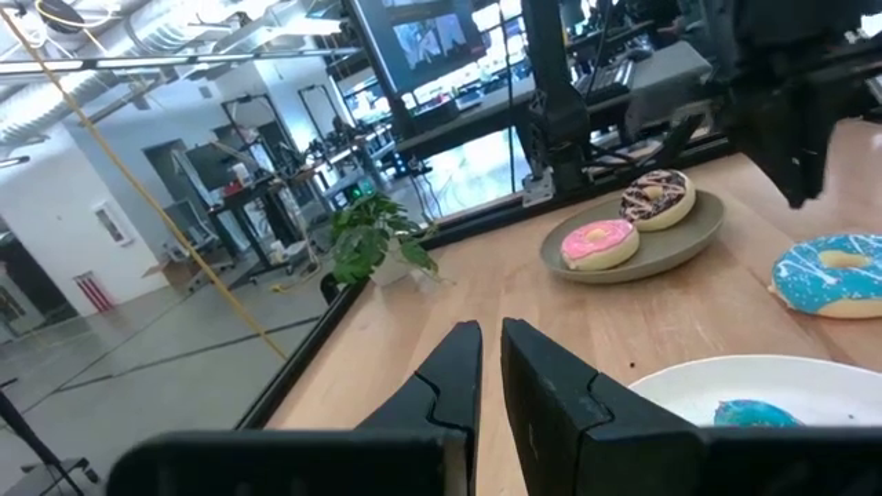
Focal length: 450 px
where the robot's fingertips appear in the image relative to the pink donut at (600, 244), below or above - below
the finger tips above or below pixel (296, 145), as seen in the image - below
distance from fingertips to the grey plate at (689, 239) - 41.6 centimeters
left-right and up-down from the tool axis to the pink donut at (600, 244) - right: 15.0 centimeters / down: 9.4 centimeters
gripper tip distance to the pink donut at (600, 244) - 38.4 centimeters
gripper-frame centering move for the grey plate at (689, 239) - right: 23.7 centimeters / down: 8.4 centimeters
